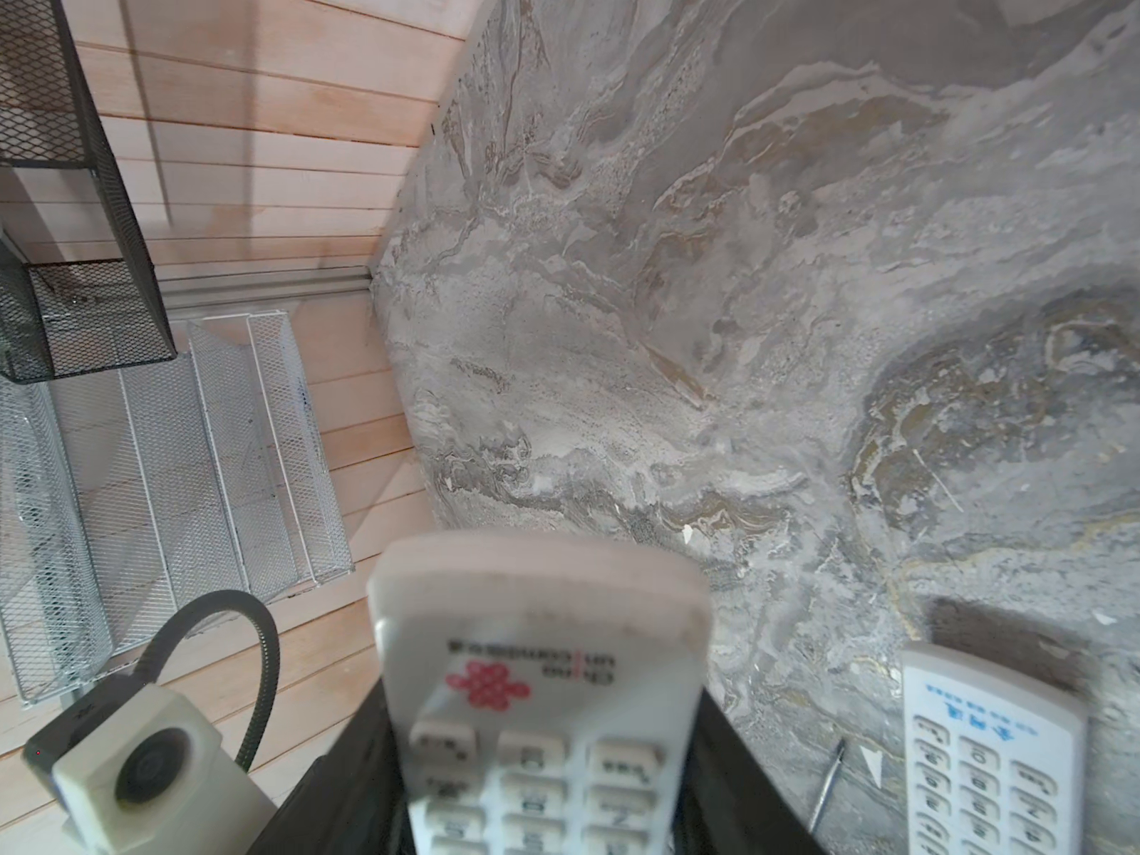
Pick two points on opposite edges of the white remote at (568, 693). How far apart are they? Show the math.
Physical span ≈ 4.6 cm
Endpoints: (385, 693), (700, 693)
Apparent span = 700 − 385 = 315 px
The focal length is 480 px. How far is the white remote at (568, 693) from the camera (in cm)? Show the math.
Distance from the camera = focal length × physical span ÷ apparent span = 480 × 4.6 ÷ 315 = 7.0 cm
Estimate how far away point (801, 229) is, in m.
0.207
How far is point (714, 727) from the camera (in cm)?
7.4
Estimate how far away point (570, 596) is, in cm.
6.3
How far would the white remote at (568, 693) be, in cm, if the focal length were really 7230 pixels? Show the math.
Distance from the camera = focal length × physical span ÷ apparent span = 7230 × 4.6 ÷ 315 = 105.6 cm
